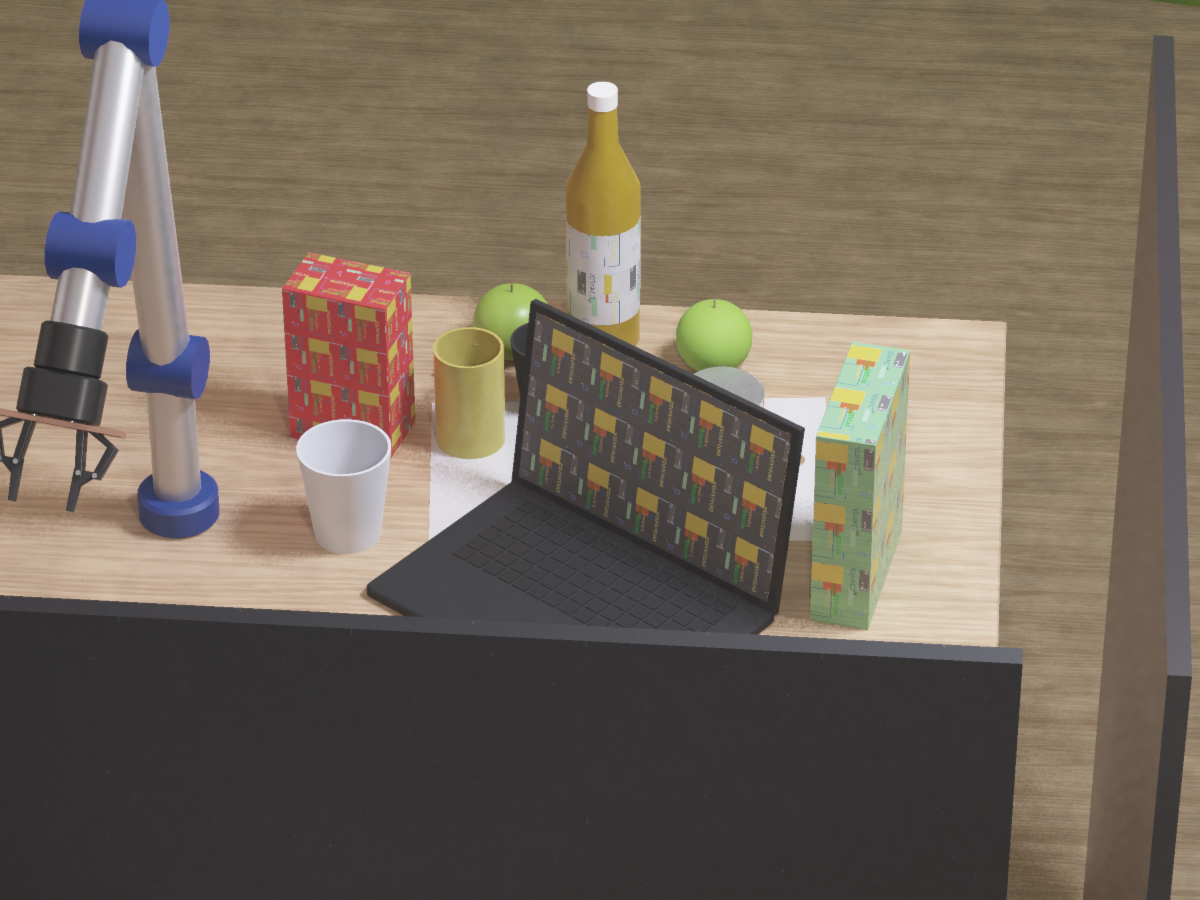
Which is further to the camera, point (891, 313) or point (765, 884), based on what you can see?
point (891, 313)

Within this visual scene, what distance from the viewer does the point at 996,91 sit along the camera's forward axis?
6.627 meters

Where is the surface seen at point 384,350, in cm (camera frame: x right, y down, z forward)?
(-21.2, -9.8, 440.2)

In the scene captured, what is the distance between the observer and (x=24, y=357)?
462.5 cm

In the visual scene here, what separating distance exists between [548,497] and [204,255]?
197.4 centimetres

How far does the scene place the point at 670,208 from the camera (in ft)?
20.931

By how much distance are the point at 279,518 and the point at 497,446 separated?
0.785 feet

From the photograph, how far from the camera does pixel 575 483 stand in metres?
4.376

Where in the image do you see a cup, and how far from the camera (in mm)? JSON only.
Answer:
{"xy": [345, 482], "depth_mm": 4291}

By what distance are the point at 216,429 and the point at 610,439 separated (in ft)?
1.458

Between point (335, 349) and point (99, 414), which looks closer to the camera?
point (99, 414)

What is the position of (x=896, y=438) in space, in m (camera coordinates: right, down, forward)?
(0.282, -0.011, 4.251)

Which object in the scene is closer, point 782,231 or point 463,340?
point 463,340

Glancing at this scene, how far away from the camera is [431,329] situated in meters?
4.663

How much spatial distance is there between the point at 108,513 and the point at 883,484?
778mm

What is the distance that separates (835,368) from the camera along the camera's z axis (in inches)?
181.26

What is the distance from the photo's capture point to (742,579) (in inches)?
168.23

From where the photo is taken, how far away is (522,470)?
173.93 inches
